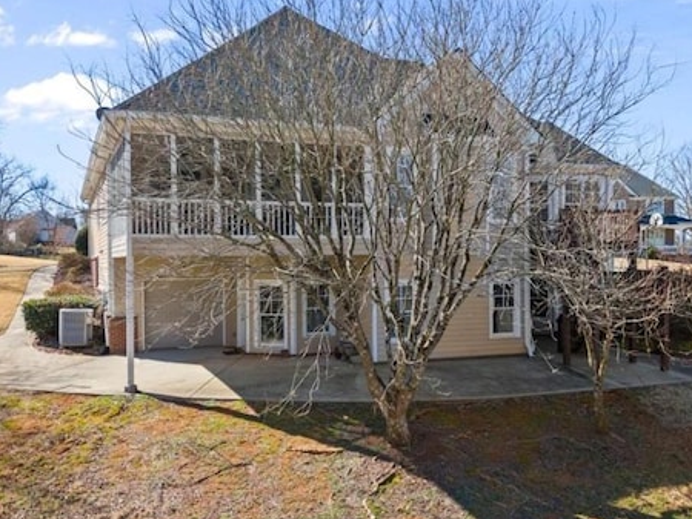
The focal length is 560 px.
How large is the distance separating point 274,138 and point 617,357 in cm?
1031

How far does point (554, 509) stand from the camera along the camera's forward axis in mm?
6910

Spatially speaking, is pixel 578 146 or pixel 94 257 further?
pixel 94 257

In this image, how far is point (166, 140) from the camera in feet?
26.8

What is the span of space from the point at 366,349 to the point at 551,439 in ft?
10.8

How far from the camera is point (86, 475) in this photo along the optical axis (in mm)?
7231

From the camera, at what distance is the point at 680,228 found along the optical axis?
38112 millimetres

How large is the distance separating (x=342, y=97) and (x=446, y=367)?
7.21 meters

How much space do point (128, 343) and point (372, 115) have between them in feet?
19.8

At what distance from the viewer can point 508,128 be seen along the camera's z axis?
7.54 m

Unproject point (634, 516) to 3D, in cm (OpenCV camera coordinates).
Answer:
(362, 323, 684)

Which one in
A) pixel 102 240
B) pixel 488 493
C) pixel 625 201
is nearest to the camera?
pixel 488 493

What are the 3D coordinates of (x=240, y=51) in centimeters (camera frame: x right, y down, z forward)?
(-138, -274, 746)

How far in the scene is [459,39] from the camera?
7.46m

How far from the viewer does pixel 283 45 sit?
7.35 meters

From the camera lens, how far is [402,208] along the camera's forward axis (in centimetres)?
779

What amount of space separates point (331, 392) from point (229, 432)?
2343 mm

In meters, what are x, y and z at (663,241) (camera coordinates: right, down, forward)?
(25.11, -1.40, 43.25)

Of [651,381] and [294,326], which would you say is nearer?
[651,381]

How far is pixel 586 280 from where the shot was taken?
7867 millimetres

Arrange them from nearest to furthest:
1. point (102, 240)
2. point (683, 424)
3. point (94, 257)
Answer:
point (683, 424) < point (102, 240) < point (94, 257)

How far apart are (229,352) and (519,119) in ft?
30.0

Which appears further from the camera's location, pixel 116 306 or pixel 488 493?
pixel 116 306
